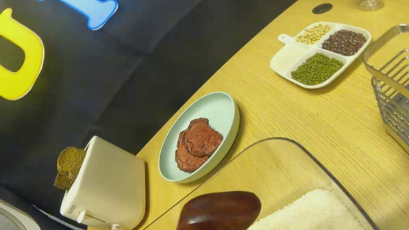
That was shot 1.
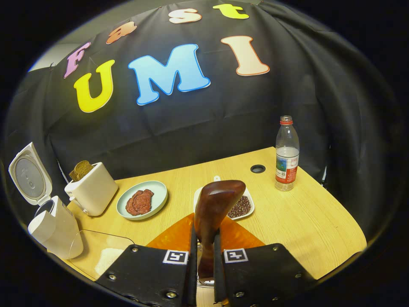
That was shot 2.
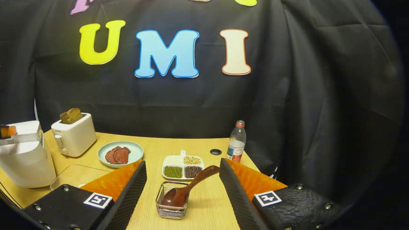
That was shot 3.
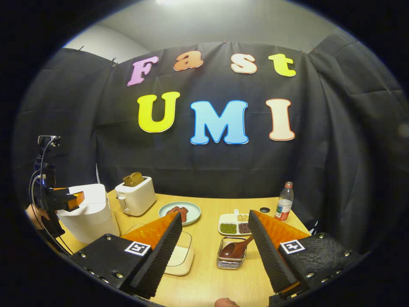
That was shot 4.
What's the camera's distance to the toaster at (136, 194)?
~54.3 cm.
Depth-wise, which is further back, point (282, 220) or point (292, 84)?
Point (292, 84).
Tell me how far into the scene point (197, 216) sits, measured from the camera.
~53.9 cm.
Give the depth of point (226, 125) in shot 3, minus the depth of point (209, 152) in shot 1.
52.2 cm.
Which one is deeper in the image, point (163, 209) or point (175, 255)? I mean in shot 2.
Point (163, 209).
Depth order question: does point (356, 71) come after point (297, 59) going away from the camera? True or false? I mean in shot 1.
False.
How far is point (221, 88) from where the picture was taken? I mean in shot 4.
~77.7 cm.
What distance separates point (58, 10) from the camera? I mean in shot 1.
~47.2 cm.
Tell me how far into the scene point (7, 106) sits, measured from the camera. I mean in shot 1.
~54.0 cm.
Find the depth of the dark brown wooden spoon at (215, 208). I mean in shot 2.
~7.7 cm.
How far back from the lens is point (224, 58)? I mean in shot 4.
~75.2 cm.
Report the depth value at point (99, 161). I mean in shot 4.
~93.4 cm.
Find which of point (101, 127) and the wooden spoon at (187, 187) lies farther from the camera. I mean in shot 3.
Point (101, 127).
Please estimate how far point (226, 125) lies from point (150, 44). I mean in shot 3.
~67.8 cm.
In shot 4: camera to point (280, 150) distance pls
~74.1 cm.
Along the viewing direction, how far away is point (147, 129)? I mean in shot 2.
~59.3 cm.
